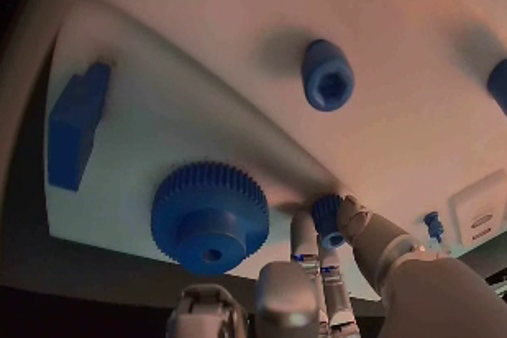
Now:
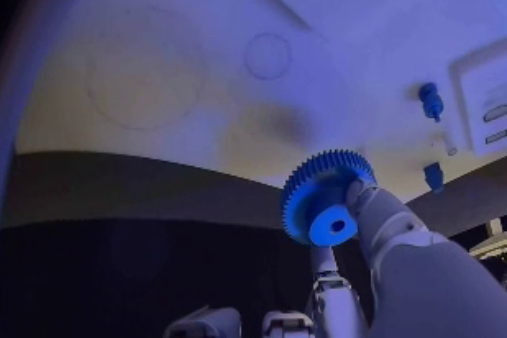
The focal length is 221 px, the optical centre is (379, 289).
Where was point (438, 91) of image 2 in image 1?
[439, 217]
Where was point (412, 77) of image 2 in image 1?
[420, 211]
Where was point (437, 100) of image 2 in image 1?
[438, 226]
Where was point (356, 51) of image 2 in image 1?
[384, 202]
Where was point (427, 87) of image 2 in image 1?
[431, 215]
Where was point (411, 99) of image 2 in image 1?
[418, 223]
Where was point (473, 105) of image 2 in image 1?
[464, 220]
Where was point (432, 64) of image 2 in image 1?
[436, 201]
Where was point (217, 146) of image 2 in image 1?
[262, 263]
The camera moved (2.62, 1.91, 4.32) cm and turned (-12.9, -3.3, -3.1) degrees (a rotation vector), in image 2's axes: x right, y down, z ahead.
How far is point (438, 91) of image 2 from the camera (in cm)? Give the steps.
Same point in image 1: (439, 217)
Lens distortion: too large to triangulate
Estimated depth ≈ 12.5 cm
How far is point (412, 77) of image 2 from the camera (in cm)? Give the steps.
Same point in image 1: (420, 211)
Lens distortion: too large to triangulate
Estimated depth ≈ 11.2 cm
